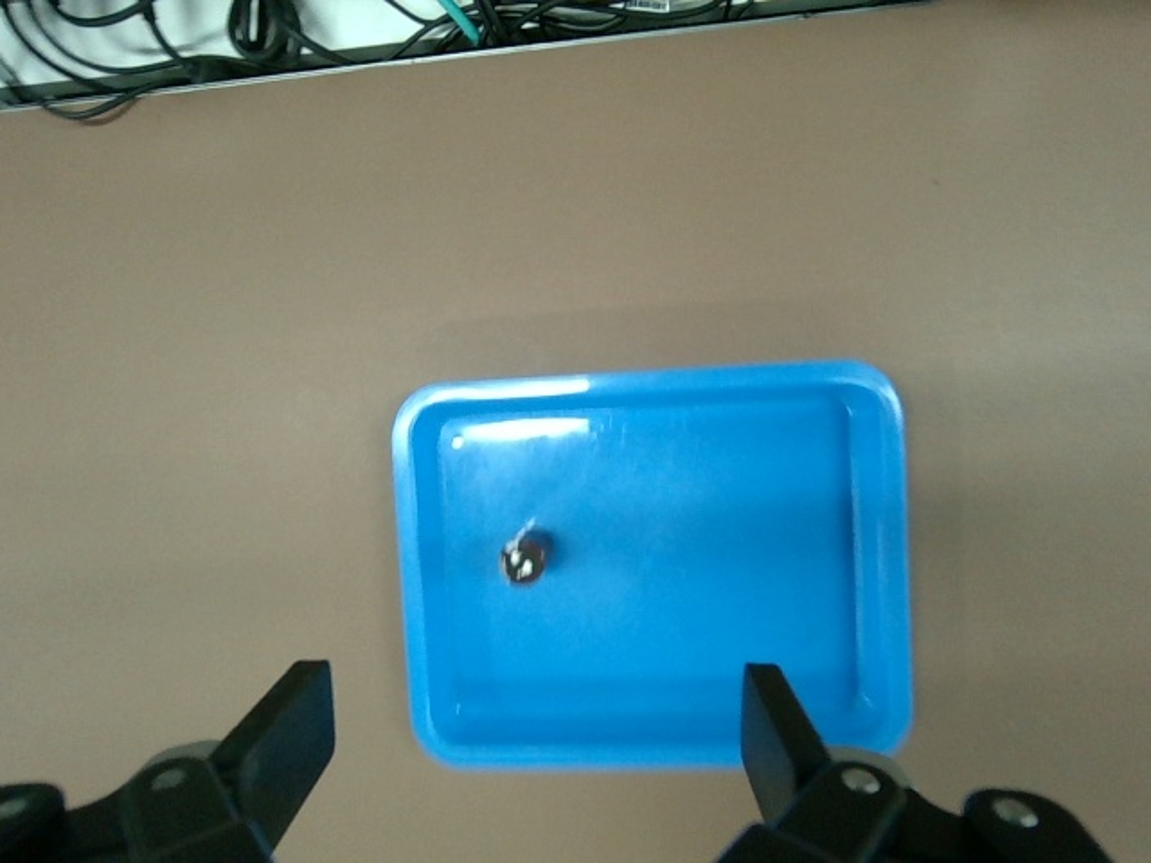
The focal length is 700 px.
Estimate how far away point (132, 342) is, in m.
0.511
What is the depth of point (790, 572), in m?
0.478
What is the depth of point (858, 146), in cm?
46.5
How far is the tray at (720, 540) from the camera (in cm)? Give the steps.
Physical size ≈ 33.5 cm
Edges: (402, 585), (907, 557)
Size in pixels = √((907 - 402)² + (585 - 557)²) = 506 px
Depth = focal length · physical size / size in pixels = 700 · 33.5 / 506 = 46.3 cm
